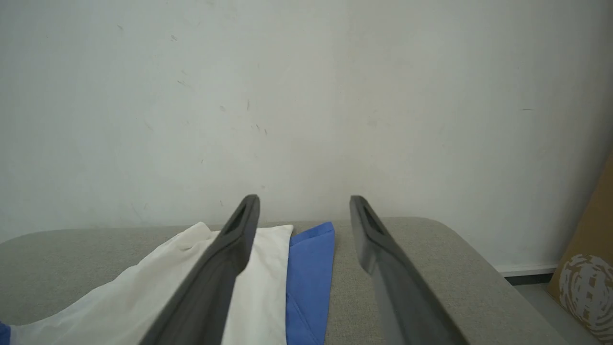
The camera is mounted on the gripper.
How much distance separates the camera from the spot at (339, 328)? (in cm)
Approx. 28.2 centimetres
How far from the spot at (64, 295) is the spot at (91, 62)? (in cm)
Approx. 48.5 centimetres
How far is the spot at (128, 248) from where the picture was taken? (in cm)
Approx. 45.3 centimetres
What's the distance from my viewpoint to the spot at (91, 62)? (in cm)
Approx. 51.2 centimetres
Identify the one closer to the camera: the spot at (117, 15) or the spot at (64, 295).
The spot at (64, 295)
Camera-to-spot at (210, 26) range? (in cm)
Approx. 48.7 centimetres
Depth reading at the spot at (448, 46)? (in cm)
Approx. 49.9 centimetres
